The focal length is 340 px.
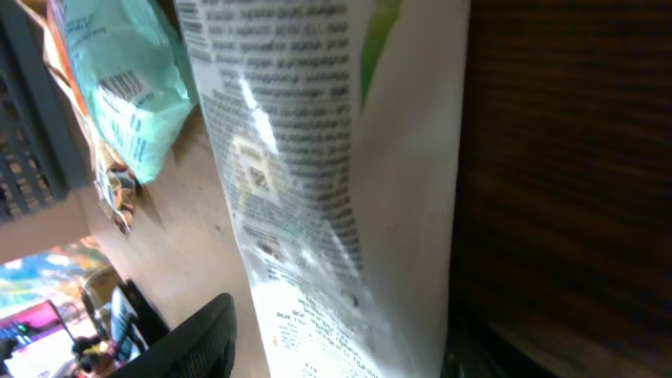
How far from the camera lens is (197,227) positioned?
0.230 metres

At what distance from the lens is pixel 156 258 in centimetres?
36.1

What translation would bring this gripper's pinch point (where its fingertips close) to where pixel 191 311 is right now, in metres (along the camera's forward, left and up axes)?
(0.229, 0.135, -0.083)

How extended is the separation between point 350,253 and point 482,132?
0.038 metres

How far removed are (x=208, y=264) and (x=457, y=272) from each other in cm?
19.4

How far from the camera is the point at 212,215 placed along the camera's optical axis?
0.663ft

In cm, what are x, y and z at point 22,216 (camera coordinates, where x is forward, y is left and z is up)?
(50.0, 46.0, -4.3)

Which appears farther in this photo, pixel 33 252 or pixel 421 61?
pixel 33 252

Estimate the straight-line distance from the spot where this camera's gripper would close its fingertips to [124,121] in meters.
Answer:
0.116

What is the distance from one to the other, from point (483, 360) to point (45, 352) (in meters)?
2.831

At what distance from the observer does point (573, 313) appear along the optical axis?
7.1 centimetres

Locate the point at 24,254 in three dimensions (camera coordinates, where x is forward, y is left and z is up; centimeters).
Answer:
(76.4, 69.8, -15.1)

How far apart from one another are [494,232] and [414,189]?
0.024 meters

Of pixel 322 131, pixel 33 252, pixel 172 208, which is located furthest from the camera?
pixel 33 252

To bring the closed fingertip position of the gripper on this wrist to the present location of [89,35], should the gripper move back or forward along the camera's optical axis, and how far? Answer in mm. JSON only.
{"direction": "forward", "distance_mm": 33}

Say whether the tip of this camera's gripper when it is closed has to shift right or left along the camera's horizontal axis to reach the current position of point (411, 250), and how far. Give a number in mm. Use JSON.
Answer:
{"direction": "right", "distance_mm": 17}

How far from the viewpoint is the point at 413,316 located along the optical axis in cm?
7.8

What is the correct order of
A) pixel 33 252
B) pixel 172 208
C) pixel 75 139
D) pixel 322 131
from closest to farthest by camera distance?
pixel 322 131
pixel 172 208
pixel 75 139
pixel 33 252

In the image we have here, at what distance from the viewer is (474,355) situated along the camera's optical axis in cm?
7.7

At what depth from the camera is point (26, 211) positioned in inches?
19.71

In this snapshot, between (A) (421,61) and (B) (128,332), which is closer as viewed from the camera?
(A) (421,61)

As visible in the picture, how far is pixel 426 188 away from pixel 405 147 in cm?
1.1

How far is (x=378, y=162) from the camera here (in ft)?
0.214

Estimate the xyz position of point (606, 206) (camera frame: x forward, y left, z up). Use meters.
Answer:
(0.061, -0.050, -0.003)

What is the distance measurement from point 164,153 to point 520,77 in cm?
17.9

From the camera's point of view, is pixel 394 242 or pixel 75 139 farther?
pixel 75 139

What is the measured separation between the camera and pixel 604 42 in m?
0.054
